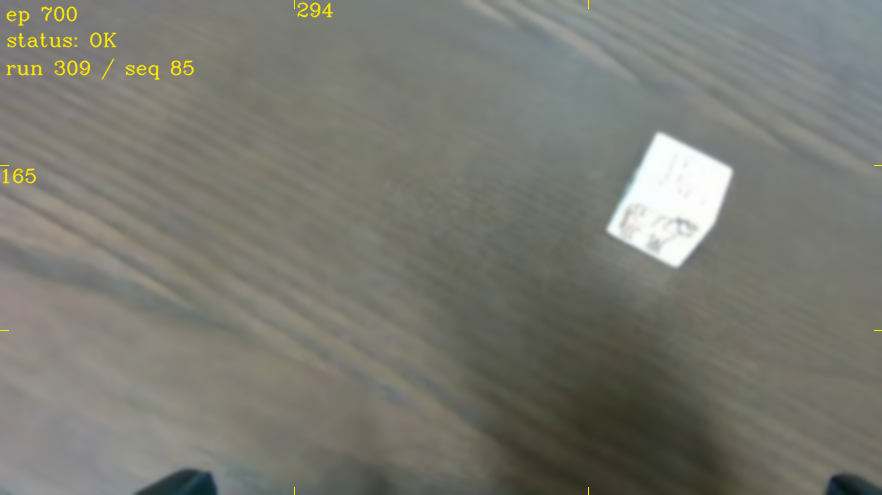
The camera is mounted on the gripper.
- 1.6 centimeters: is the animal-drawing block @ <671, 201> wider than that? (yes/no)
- Yes.
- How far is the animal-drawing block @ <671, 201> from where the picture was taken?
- 22 centimeters.
